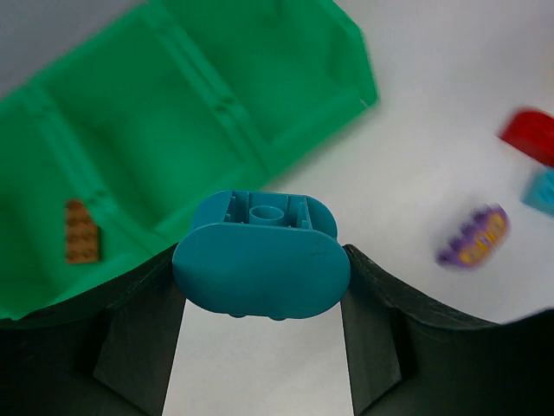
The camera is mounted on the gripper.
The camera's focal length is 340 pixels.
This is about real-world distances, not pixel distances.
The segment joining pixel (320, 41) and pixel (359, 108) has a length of 7 cm.
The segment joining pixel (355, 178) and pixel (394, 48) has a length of 14 cm.
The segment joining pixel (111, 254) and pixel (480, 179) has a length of 35 cm.
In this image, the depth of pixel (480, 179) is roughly 31 cm.
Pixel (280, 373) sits 30 cm from the camera.
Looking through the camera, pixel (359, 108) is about 30 cm away.
